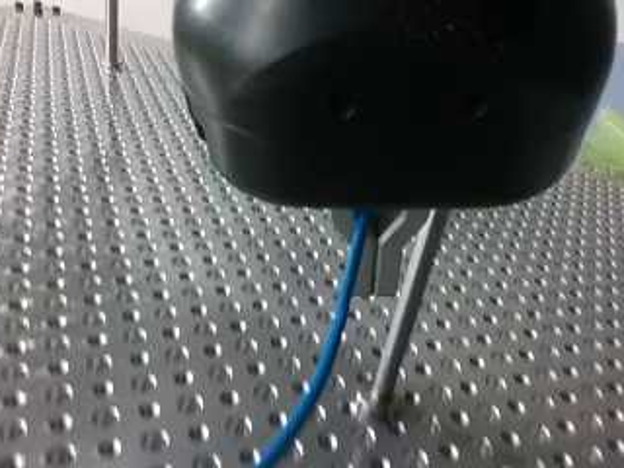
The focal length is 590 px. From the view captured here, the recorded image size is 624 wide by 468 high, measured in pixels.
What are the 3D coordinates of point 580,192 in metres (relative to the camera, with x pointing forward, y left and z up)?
(0.496, -0.226, 0.035)

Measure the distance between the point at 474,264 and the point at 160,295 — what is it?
0.594ft

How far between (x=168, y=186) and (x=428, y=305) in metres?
0.178

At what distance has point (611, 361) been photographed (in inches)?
11.05

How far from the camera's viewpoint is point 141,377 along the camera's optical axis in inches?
8.72

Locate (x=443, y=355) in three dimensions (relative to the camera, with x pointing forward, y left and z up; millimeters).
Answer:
(261, -59, -54)

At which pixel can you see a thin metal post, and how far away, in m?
(404, 322), 0.206 m

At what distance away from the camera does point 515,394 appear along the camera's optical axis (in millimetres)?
245

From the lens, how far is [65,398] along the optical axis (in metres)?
0.207

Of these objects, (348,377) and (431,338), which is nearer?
(348,377)

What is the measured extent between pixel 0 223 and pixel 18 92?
22.1 centimetres

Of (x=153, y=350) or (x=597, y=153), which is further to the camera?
(x=597, y=153)

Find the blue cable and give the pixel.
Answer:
(330, 359)

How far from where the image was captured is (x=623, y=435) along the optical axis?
0.233m

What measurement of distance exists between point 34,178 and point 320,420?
0.773 ft

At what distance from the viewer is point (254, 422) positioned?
210 mm

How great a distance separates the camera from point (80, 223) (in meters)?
0.316

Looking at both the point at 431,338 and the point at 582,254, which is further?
the point at 582,254

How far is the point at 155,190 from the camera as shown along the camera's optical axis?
36.8 cm
